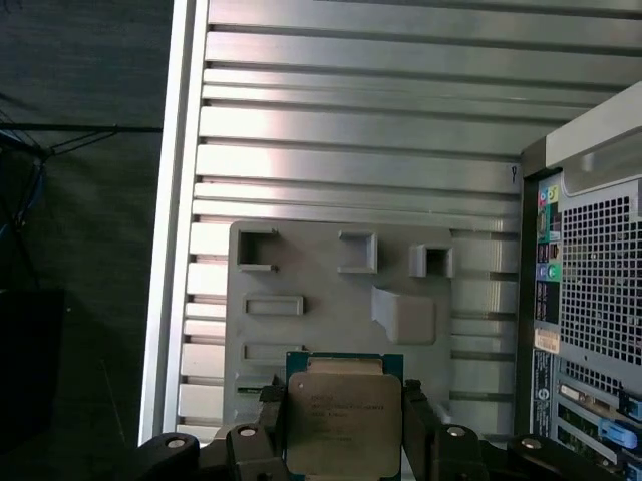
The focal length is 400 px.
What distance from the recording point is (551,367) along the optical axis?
0.37m

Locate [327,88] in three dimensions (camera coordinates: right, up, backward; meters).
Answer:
(0.009, 0.160, -0.407)

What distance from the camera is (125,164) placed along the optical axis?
1290 millimetres

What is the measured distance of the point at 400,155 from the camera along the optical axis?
403 mm

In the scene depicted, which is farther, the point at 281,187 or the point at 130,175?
the point at 130,175

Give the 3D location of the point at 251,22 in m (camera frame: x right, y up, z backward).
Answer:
(-0.071, 0.232, -0.412)

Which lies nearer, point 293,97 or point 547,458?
point 547,458

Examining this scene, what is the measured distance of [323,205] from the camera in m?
0.40

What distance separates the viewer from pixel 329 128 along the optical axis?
40.4 centimetres

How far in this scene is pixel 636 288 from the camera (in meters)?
0.25

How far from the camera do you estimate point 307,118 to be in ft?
1.33

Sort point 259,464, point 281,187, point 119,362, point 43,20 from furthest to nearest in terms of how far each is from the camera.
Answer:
point 43,20, point 119,362, point 281,187, point 259,464

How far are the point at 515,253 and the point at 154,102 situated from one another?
1.26m

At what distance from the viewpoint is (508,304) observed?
393 millimetres

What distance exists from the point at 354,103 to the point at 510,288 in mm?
243

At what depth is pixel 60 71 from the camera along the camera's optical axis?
1.31 metres

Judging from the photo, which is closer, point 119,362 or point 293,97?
point 293,97

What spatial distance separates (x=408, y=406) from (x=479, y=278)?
0.939 ft

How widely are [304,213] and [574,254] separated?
0.24 m

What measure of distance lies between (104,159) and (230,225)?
111.9cm

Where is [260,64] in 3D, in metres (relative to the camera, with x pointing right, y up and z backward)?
(-0.061, 0.186, -0.410)

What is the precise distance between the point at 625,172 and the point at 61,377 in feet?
4.84

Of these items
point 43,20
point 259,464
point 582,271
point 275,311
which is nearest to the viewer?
point 259,464
